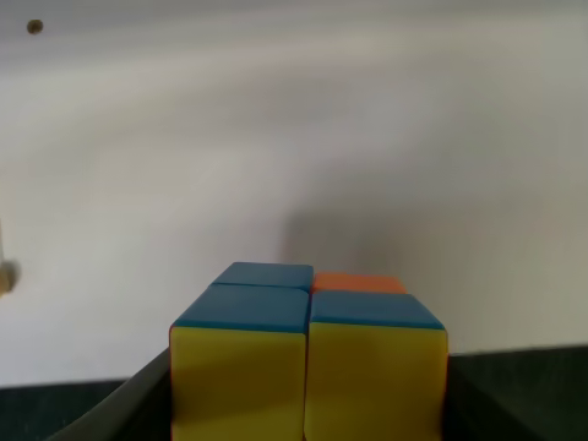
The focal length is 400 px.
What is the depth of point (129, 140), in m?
0.175
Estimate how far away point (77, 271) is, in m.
0.161
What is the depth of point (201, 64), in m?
0.182
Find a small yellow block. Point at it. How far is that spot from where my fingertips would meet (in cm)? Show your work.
Where the fingertips would meet: pixel (306, 347), depth ~ 9.9 cm
Small yellow block: pixel (376, 365), depth ~ 7.7 cm
Ahead = object depth - fingertip depth = 7.7 - 9.9 = -2.2 cm
Right of the fingertips ~ 1.3 cm
Down from the fingertips ~ -0.3 cm
Distance = sqrt(ahead**2 + right**2 + down**2) = sqrt((-2.2)**2 + 1.3**2 + (-0.3)**2) = 2.6 cm
